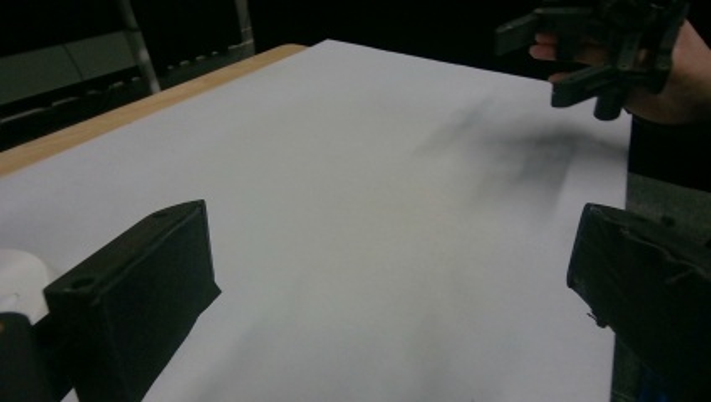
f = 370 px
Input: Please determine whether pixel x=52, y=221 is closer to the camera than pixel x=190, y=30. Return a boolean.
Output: True
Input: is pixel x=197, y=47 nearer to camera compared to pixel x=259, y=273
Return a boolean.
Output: False
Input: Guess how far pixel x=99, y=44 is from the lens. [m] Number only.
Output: 1.40
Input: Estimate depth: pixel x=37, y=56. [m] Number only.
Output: 1.31
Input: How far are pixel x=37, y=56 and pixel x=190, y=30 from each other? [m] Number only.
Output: 0.81
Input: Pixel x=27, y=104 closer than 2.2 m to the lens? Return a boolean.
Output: True
